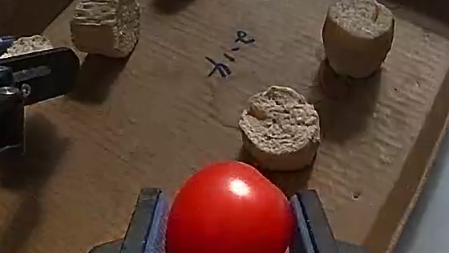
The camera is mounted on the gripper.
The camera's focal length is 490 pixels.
To bring the camera into contact with one of the round chunk located at (x=277, y=123) or the red tomato located at (x=228, y=217), which needs less travel?
the red tomato
If the round chunk located at (x=277, y=123) and the red tomato located at (x=228, y=217) swapped places, would the round chunk located at (x=277, y=123) look bigger to the camera afterward?
yes
To drag a selection box from the center of the round chunk located at (x=277, y=123) to the center of the red tomato located at (x=228, y=217) in top-origin pixel coordinates, would the y displacement be negative or positive?
positive
